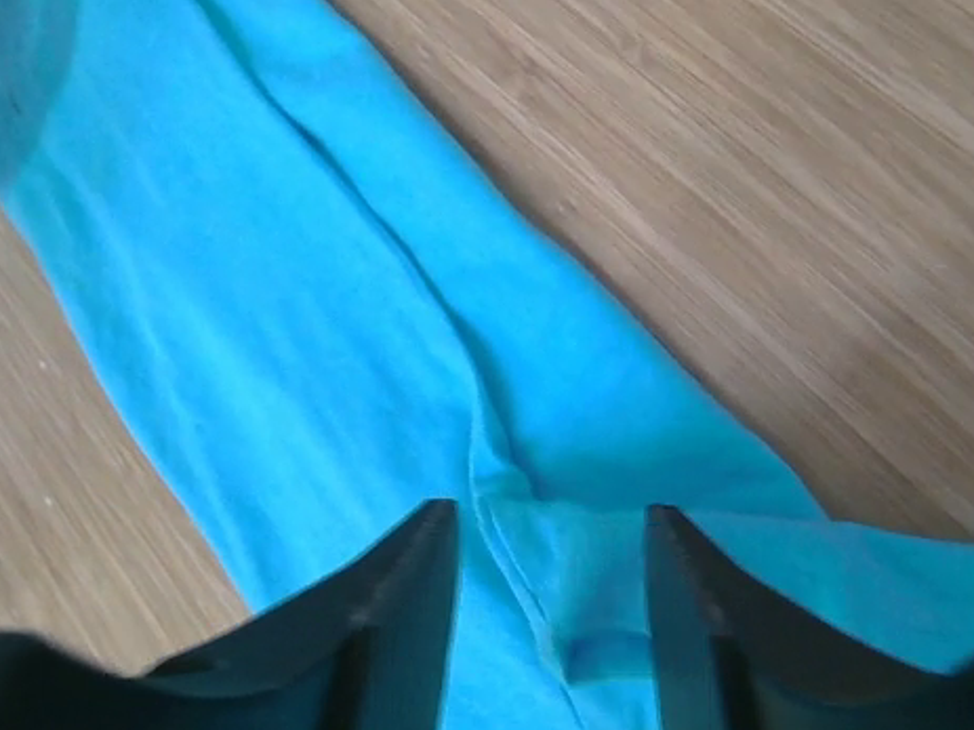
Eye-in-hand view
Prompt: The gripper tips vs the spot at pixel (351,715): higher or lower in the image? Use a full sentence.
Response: In the image, the gripper tips appear higher than the spot at pixel (351,715).

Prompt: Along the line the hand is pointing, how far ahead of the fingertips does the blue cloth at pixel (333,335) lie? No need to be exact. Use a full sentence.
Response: Moving straight along its axis, the tool tip reaches the level of the blue cloth at pixel (333,335) after 11 centimeters.

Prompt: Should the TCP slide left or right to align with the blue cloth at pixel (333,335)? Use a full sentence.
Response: In this image, the blue cloth at pixel (333,335) sits on the gripper's left.

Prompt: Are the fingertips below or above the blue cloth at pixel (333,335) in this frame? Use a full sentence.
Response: The fingertips appear below the blue cloth at pixel (333,335) in the frame.

